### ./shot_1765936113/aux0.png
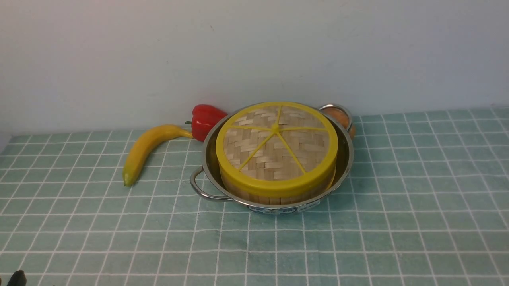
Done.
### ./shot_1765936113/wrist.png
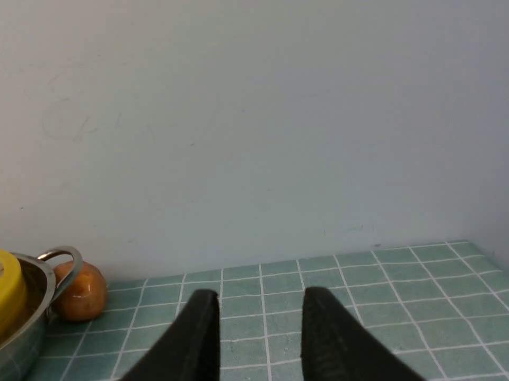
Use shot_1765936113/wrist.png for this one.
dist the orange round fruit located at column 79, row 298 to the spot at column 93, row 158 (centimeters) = 16
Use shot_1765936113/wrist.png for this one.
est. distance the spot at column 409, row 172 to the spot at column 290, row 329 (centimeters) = 24
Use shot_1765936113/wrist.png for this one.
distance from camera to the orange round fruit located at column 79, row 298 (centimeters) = 50
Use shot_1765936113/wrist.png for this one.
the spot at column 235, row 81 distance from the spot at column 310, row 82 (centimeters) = 8
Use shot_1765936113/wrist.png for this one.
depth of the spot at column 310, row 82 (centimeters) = 52
